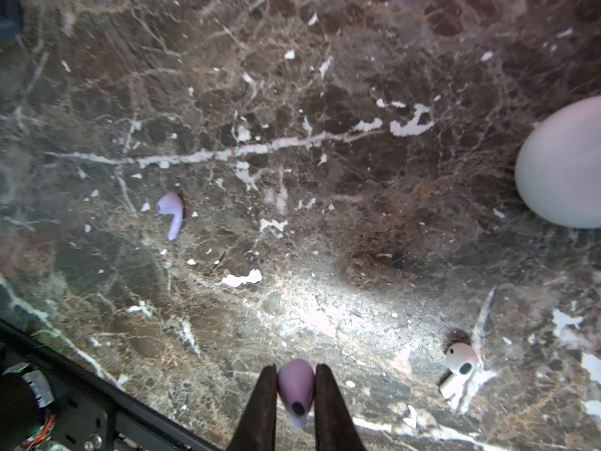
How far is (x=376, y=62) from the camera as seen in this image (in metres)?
0.139

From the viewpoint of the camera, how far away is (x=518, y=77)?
0.124 metres

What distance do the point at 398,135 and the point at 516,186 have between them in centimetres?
6.1

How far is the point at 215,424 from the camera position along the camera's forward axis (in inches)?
7.78

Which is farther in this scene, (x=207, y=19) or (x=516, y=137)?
(x=207, y=19)

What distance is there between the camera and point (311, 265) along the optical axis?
16.1cm

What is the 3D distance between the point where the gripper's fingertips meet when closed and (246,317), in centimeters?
9.3

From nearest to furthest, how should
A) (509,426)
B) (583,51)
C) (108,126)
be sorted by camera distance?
(583,51), (509,426), (108,126)

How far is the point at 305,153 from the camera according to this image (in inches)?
6.10

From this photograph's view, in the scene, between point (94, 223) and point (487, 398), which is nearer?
point (487, 398)

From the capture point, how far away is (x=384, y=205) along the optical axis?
14.6cm

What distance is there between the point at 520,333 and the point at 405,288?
5.9 centimetres

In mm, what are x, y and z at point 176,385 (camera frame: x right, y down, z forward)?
(-104, 124, 205)

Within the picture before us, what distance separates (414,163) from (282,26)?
107 millimetres

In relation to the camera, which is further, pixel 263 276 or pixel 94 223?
pixel 94 223

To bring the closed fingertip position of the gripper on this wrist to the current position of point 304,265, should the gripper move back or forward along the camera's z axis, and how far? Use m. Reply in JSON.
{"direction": "forward", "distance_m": 0.069}

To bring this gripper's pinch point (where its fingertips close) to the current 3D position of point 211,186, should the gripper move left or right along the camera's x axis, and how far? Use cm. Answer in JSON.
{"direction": "left", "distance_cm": 6.0}

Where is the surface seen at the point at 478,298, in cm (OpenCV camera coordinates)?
(9.5, 3.7, 13.8)

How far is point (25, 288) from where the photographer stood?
0.248 m

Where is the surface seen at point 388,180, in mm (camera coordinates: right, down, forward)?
(49, -23, 144)

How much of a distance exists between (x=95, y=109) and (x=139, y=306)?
15.2cm

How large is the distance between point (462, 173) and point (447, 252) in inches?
1.56

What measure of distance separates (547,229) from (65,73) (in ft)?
1.112

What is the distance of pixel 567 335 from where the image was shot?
129 mm

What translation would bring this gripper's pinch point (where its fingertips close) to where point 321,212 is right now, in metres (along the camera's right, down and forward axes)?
(0.015, -0.060, 0.062)

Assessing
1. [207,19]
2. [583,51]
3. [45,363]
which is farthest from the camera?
[45,363]

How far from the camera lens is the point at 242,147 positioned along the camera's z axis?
0.543ft
